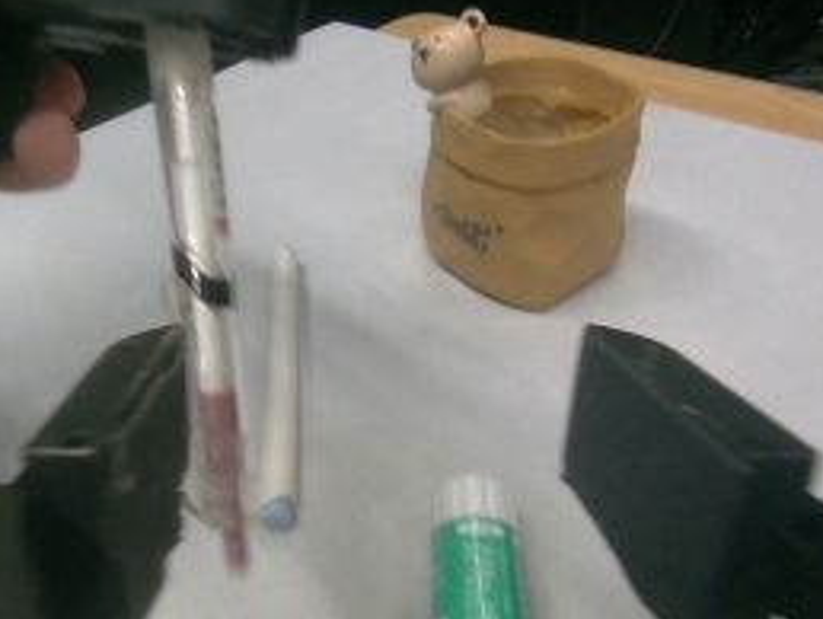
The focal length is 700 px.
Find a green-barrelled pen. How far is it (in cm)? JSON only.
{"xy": [480, 595], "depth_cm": 17.3}
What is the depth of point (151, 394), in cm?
8.1
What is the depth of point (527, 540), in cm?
20.9
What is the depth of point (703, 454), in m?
0.072
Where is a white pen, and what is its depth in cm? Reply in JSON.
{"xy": [279, 390], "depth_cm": 25.8}
